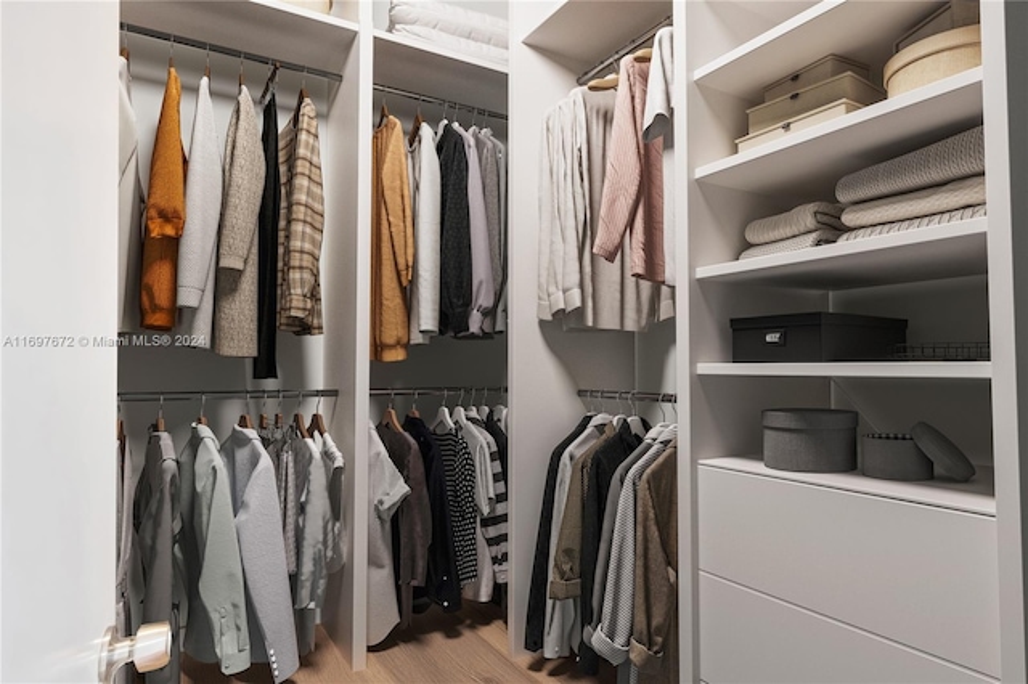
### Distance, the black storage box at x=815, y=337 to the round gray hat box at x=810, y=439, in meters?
0.25 m

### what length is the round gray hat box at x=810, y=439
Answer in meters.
0.22 m

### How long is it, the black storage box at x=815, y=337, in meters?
0.44 m

